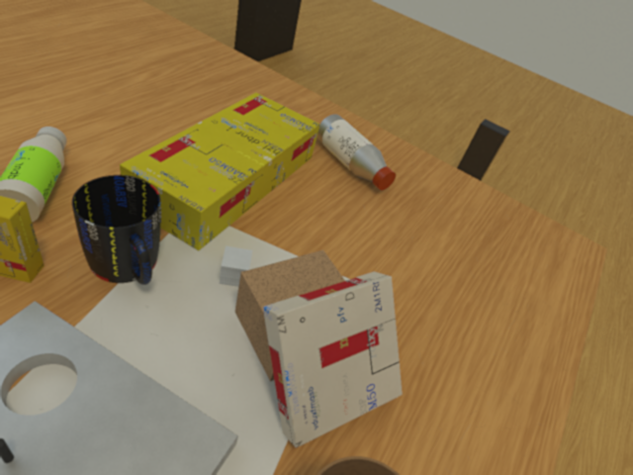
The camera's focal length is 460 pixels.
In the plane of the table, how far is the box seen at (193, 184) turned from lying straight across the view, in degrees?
60°
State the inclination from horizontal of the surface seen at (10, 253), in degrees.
90°
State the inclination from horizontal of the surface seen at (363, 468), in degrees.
88°
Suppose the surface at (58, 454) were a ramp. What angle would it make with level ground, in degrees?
0°
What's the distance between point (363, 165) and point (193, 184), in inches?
9 inches
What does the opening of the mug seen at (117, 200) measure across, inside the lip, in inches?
3 inches
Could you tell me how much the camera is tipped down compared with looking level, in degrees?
43°
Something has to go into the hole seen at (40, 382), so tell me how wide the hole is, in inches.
2 inches
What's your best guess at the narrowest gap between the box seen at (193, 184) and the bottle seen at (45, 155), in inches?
3 inches
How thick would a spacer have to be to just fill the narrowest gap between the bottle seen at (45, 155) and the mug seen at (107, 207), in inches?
2 inches
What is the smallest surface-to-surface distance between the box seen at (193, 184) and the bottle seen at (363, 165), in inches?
1 inch
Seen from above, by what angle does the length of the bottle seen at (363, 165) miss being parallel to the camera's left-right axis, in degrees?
54°
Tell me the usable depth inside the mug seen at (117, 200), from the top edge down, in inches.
3 inches
